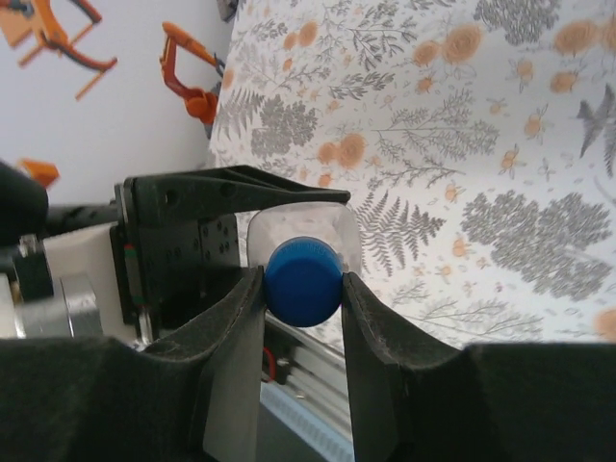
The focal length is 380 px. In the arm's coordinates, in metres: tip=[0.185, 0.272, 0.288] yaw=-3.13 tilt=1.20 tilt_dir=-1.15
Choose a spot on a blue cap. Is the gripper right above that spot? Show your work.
Blue cap: pixel (304, 267)
Going straight down, the gripper lands at: (525, 285)
Error right in the image ≈ 0.013 m (measured in the arm's xy plane; from this camera angle, the point appears left of the landing spot)
Error up in the image ≈ 0.004 m
Image right, in the arm's axes = (cos(yaw), sin(yaw)) = (cos(-3.13), sin(-3.13)) = (-1.000, -0.012)
Image up, in the arm's axes = (-sin(yaw), cos(yaw)) = (0.012, -1.000)
Move = error right · image right + error up · image up = 0.013 · (-1.000, -0.012) + 0.004 · (0.012, -1.000) = (-0.013, -0.004) m
Target = tip + move = (0.185, 0.272) + (-0.013, -0.004) = (0.172, 0.268) m
Distance to move = √((-0.013)² + (-0.004)²) = 0.014 m
Lined up (within 0.02 m)? 0.014 < 0.02, so yes
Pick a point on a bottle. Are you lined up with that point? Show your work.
Bottle: pixel (306, 243)
Going straight down, the gripper lands at: (525, 285)
Error right in the image ≈ 0.009 m (measured in the arm's xy plane; from this camera angle, the point appears left of the landing spot)
Error up in the image ≈ 0.013 m
Image right, in the arm's axes = (cos(yaw), sin(yaw)) = (cos(-3.13), sin(-3.13)) = (-1.000, -0.012)
Image up, in the arm's axes = (-sin(yaw), cos(yaw)) = (0.012, -1.000)
Move = error right · image right + error up · image up = 0.009 · (-1.000, -0.012) + 0.013 · (0.012, -1.000) = (-0.009, -0.013) m
Target = tip + move = (0.185, 0.272) + (-0.009, -0.013) = (0.176, 0.259) m
Distance to move = √((-0.009)² + (-0.013)²) = 0.016 m
Lined up (within 0.02 m)? 0.016 < 0.02, so yes
